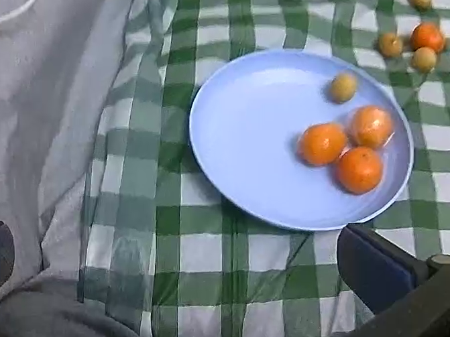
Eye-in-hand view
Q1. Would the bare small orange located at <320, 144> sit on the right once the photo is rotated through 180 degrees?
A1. no

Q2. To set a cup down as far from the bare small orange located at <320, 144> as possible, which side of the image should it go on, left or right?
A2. left

